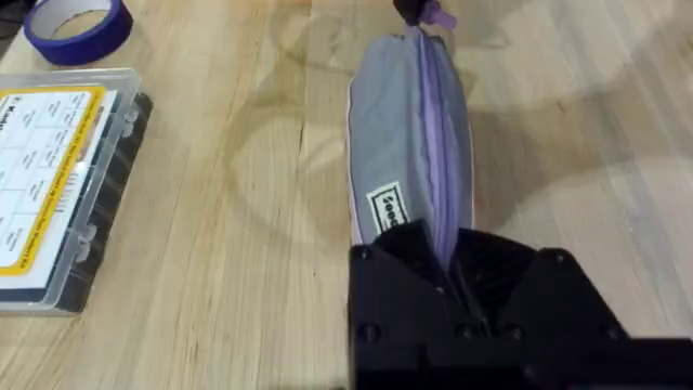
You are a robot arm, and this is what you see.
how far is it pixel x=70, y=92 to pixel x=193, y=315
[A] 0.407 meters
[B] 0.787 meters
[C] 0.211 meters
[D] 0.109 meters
[C]
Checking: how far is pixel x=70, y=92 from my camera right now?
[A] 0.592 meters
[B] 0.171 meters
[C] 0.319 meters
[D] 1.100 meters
[C]
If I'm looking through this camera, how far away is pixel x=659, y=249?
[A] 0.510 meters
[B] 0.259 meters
[B]
